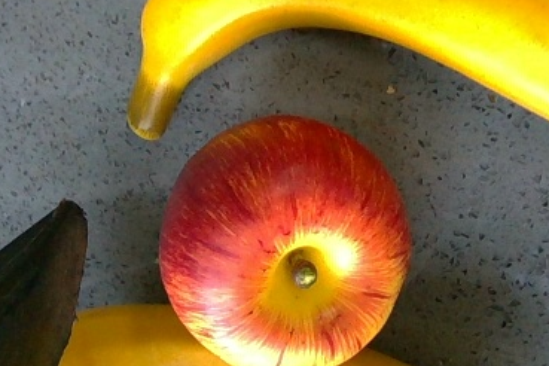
Aligning the TCP with the curved banana at pixel 134,365 requires a shift to the left.
The end effector reaches the apple at pixel 286,243 with its fingertips after moving 0.1 inches left, 1.5 inches down and 1.4 inches forward.
The gripper's remaining advance to be level with the curved banana at pixel 134,365 is 2.0 inches.
To line the gripper up with the curved banana at pixel 134,365 in its own frame, it must move 4.3 inches down.
